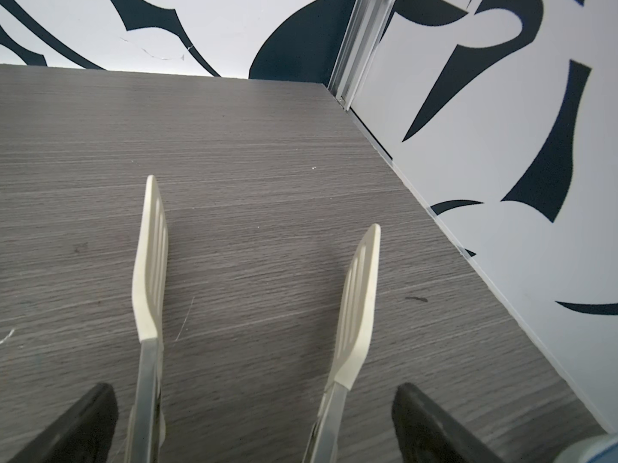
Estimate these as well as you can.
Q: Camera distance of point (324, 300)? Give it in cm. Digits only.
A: 20.4
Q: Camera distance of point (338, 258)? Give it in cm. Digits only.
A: 23.4
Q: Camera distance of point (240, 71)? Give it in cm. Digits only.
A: 40.5
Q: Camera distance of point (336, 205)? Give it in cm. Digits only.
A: 27.7
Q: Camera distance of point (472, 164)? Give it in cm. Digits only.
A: 33.0
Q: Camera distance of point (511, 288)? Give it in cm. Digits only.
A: 31.8
